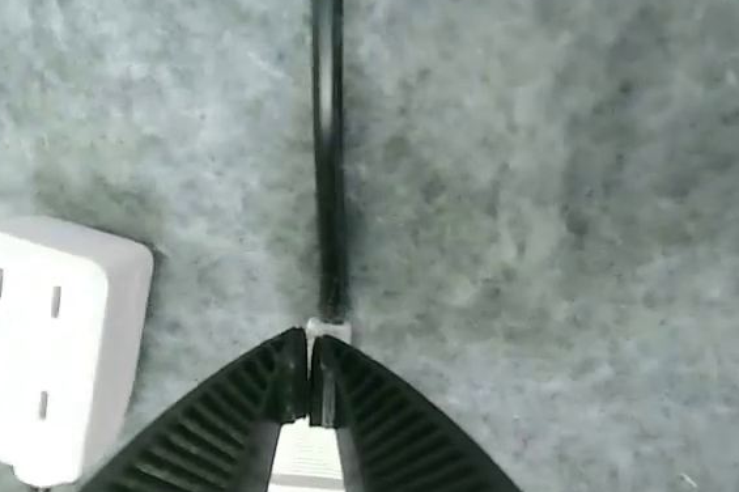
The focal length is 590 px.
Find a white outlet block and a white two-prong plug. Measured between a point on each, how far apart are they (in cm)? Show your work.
White outlet block: at (45, 348), depth ≈ 11.1 cm
White two-prong plug: at (308, 466), depth ≈ 12.6 cm
Gap in the image plane ≈ 5.5 cm
Depth gap = 12.6 - 11.1 = 1.5 cm
Distance = √(gap in the image plane² + depth gap²) = √(5.5² + 1.5²) = 5.7 cm
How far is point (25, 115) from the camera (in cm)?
12.0
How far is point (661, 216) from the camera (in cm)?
10.8
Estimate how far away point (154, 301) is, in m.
0.128
